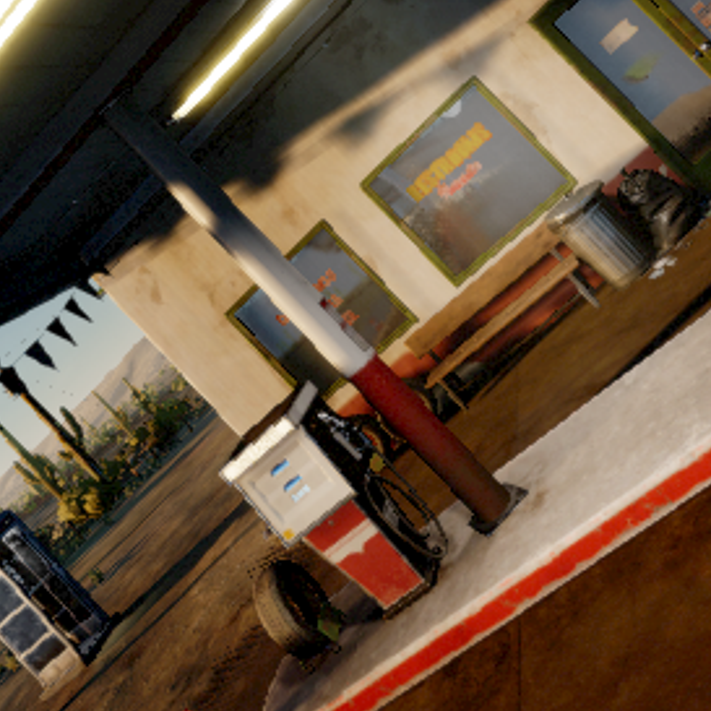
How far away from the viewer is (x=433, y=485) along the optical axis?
8218mm

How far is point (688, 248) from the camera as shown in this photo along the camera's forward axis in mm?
7863

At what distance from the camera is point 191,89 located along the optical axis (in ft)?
23.5

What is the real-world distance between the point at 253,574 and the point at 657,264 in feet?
19.7

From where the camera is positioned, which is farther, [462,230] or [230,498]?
[230,498]

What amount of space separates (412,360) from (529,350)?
1.35m

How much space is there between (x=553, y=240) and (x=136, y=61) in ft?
16.7

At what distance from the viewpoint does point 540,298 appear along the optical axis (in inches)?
364

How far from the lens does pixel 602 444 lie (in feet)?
18.7

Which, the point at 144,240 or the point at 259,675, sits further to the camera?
the point at 144,240

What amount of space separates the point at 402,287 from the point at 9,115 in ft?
17.6

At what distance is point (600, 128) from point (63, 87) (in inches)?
220

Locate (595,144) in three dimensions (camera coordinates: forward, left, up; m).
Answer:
(8.56, -2.46, 2.21)

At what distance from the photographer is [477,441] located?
8.22 meters

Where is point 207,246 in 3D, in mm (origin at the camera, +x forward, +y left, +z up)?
(9730, 1773, 1324)

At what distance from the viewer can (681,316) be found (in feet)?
22.5

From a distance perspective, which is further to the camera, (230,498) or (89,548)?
(89,548)

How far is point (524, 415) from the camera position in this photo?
7.80 m

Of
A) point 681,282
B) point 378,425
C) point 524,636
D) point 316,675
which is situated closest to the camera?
point 524,636

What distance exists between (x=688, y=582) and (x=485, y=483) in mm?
1766

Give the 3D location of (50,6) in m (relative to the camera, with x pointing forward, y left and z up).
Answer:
(4.07, 1.62, 1.84)

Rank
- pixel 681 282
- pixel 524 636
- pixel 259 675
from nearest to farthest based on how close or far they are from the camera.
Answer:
pixel 524 636, pixel 681 282, pixel 259 675

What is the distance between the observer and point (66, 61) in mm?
4824
